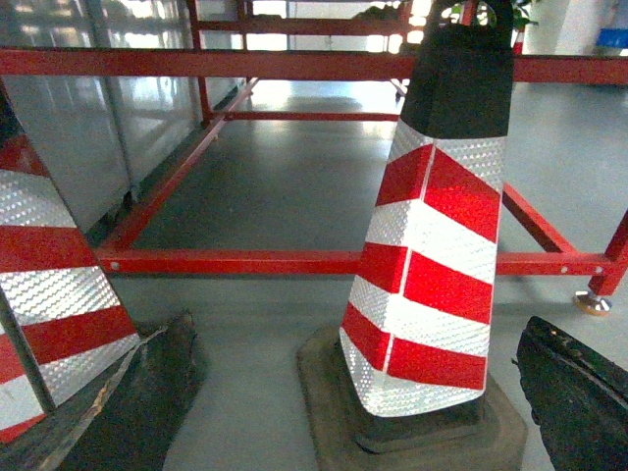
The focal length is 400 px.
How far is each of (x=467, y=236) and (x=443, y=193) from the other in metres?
0.072

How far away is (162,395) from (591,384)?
0.285ft

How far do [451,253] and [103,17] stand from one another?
120.3 cm

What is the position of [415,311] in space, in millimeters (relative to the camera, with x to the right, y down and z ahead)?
(125, 90, 532)

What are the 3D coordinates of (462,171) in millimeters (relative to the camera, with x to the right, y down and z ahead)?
(164, -87, 463)

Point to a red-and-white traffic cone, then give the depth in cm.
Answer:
(432, 246), 49.5 cm

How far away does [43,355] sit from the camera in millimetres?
518

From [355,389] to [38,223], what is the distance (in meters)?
0.519

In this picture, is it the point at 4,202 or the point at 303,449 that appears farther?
the point at 303,449

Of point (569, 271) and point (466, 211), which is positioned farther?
point (569, 271)

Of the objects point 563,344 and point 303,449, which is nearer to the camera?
point 563,344

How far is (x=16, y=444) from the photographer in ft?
0.204

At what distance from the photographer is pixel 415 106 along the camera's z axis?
1.553ft

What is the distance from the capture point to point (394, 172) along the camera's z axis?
526 millimetres

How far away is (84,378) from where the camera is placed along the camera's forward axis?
1.837 ft

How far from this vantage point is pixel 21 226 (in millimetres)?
485

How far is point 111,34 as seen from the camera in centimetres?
117.3

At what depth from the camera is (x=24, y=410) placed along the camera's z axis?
16.64 inches
